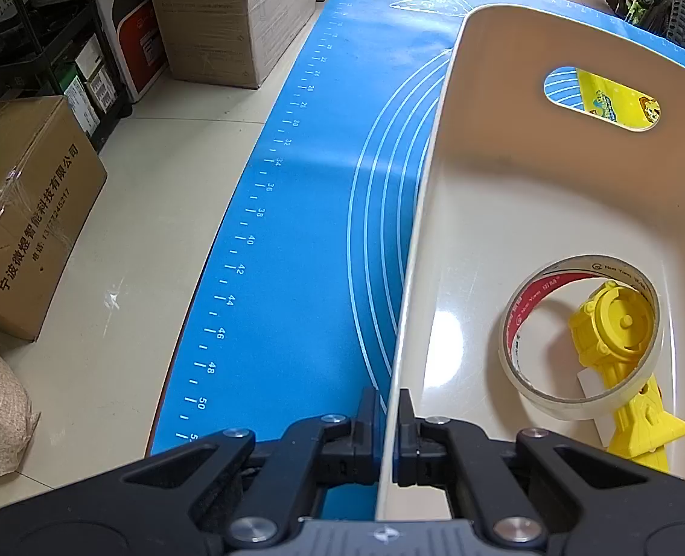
The 3D distance between the point at (684, 46) and the point at (47, 444) comes to 121 centimetres.
The point at (595, 473) and the point at (112, 365) sit about 77 centimetres from each other.
From where the picture was taken, the point at (112, 365) is about 69 centimetres away.
The scene depth at the point at (684, 46) is 46 centimetres.
